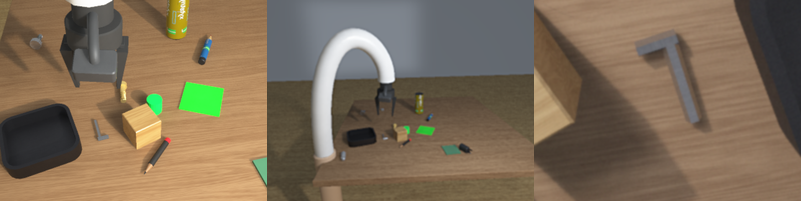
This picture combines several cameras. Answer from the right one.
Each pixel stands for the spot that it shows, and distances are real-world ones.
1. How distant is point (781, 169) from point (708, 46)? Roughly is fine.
Roughly 9 cm in a straight line.
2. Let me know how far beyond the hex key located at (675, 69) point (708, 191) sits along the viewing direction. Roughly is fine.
4 cm behind.
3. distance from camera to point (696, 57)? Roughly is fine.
Its depth is about 24 cm.
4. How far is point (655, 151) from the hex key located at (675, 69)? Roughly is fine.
Roughly 5 cm.
